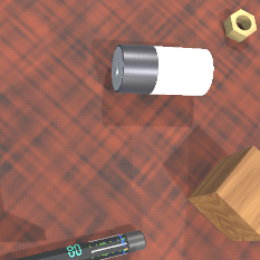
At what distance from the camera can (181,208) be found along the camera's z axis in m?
0.228

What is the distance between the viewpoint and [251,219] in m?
0.202

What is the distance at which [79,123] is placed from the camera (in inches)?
8.83

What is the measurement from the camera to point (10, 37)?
0.226 metres

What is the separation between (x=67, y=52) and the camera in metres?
0.233
